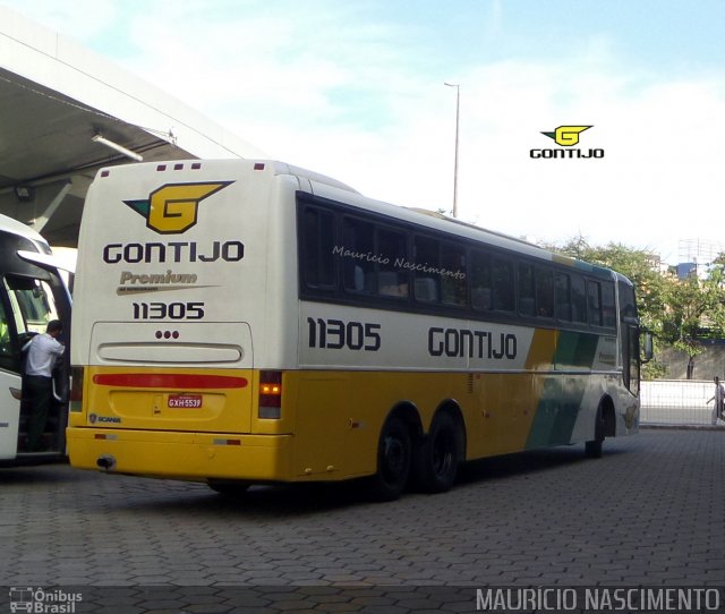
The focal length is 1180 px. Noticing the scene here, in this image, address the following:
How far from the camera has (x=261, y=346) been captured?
10.5 m

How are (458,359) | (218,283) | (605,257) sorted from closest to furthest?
(218,283), (458,359), (605,257)

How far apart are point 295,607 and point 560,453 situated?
14678 mm

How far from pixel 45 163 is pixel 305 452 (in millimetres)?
21341

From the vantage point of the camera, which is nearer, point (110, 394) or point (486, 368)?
point (110, 394)

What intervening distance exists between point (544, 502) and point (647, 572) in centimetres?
450

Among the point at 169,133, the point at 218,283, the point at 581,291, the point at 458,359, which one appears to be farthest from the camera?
the point at 169,133

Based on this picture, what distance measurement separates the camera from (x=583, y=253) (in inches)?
2381

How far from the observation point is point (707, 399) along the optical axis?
115ft

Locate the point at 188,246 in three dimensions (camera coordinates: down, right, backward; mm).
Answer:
(-561, -1609, -10898)

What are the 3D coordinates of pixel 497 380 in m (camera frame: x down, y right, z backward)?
(0.94, 1.74, -15.13)

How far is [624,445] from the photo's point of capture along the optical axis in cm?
2322

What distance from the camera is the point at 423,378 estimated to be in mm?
13055

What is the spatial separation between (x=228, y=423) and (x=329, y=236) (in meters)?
2.10

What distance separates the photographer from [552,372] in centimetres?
1700

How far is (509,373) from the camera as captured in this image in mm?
15484

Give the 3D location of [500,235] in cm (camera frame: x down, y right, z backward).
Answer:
(-96, 185, -1580)

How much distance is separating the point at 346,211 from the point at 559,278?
6474 millimetres

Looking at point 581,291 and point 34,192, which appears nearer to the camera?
point 581,291

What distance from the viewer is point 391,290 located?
12.4m

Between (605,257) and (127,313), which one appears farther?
(605,257)

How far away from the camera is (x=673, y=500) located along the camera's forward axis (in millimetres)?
12898

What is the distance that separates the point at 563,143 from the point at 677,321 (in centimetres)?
3737
